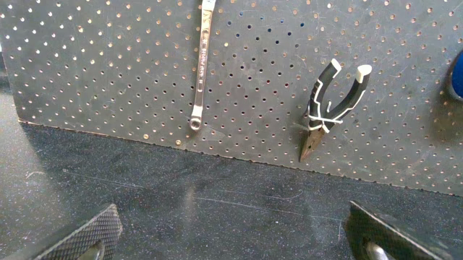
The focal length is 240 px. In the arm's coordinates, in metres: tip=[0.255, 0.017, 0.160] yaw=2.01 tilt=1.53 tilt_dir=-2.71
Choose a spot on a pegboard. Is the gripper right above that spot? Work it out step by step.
Pegboard: pixel (100, 55)
Spot straight below the gripper: below the image
Error right in the image ≈ -0.192 m
Error up in the image ≈ 0.255 m
Image right, in the arm's axes = (cos(yaw), sin(yaw)) = (cos(2.01), sin(2.01)) = (-0.425, 0.905)
Image up, in the arm's axes = (-sin(yaw), cos(yaw)) = (-0.905, -0.425)
Move = error right × image right + error up × image up = -0.192 × (-0.425, 0.905) + 0.255 × (-0.905, -0.425) = (-0.149, -0.282) m
New position = tip + move = (0.255, 0.017) + (-0.149, -0.282) = (0.106, -0.265) m
Length of the move = √((-0.149)² + (-0.282)²) = 0.319 m
Lined up (within 0.02 m)? 0.319 ≥ 0.02, so no
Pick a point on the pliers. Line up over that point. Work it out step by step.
Pliers: pixel (323, 118)
Spot straight below the gripper: below the image
Error right in the image ≈ 0.120 m
Error up in the image ≈ 0.215 m
Image right, in the arm's axes = (cos(yaw), sin(yaw)) = (cos(2.01), sin(2.01)) = (-0.425, 0.905)
Image up, in the arm's axes = (-sin(yaw), cos(yaw)) = (-0.905, -0.425)
Move = error right × image right + error up × image up = 0.120 × (-0.425, 0.905) + 0.215 × (-0.905, -0.425) = (-0.246, 0.017) m
New position = tip + move = (0.255, 0.017) + (-0.246, 0.017) = (0.009, 0.034) m
Length of the move = √((-0.246)² + 0.017²) = 0.247 m
Lined up already (within 0.02 m)? 0.247 ≥ 0.02, so no
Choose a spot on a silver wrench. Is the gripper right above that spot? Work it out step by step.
Silver wrench: pixel (205, 24)
Spot straight below the gripper: below the image
Error right in the image ≈ -0.051 m
Error up in the image ≈ 0.238 m
Image right, in the arm's axes = (cos(yaw), sin(yaw)) = (cos(2.01), sin(2.01)) = (-0.425, 0.905)
Image up, in the arm's axes = (-sin(yaw), cos(yaw)) = (-0.905, -0.425)
Move = error right × image right + error up × image up = -0.051 × (-0.425, 0.905) + 0.238 × (-0.905, -0.425) = (-0.194, -0.147) m
New position = tip + move = (0.255, 0.017) + (-0.194, -0.147) = (0.061, -0.130) m
Length of the move = √((-0.194)² + (-0.147)²) = 0.243 m
Lined up (within 0.02 m)? 0.243 ≥ 0.02, so no
